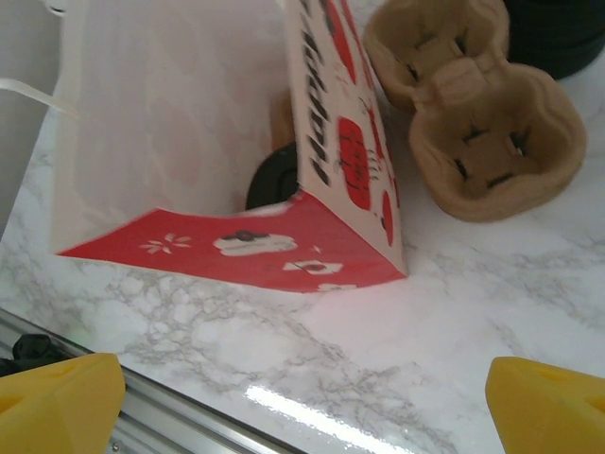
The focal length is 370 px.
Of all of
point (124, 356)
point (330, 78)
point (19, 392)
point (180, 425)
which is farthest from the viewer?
point (124, 356)

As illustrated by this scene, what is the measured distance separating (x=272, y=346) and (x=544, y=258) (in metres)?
0.26

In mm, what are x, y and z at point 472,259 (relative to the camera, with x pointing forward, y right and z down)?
(325, 149, 26)

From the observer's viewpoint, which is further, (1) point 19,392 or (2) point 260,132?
(2) point 260,132

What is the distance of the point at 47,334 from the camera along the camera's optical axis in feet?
1.71

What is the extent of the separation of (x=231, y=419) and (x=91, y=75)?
33.9cm

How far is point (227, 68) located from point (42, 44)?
559mm

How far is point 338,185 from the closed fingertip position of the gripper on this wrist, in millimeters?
75

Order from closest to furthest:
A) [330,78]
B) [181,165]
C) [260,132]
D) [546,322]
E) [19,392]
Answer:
[19,392], [330,78], [181,165], [546,322], [260,132]

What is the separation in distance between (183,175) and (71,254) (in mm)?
104

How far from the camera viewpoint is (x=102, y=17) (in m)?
0.20

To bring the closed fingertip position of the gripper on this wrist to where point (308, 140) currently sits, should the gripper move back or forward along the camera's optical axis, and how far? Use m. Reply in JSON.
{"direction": "forward", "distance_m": 0.026}

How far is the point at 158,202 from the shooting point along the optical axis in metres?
0.21

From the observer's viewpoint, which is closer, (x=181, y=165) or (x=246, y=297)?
(x=181, y=165)

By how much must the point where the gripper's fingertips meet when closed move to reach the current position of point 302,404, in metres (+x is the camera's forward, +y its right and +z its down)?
(0.263, -0.001, 0.131)

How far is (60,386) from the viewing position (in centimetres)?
7.3

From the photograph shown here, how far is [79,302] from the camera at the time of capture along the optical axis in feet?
1.67

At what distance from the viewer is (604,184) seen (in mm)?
298

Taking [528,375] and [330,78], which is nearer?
[528,375]

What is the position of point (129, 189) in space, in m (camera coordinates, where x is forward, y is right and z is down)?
(0.190, -0.089, -0.021)

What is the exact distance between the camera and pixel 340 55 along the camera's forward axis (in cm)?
19.7

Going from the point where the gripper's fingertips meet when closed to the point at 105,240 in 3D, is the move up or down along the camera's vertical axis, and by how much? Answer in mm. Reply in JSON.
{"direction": "up", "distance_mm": 32}

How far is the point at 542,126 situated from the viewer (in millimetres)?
264

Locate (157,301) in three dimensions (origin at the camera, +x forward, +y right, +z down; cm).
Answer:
(45.4, -17.7, 8.7)

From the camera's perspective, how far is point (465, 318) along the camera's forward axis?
317mm

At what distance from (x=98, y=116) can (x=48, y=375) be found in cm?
14.1

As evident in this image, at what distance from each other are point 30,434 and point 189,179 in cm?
19.3
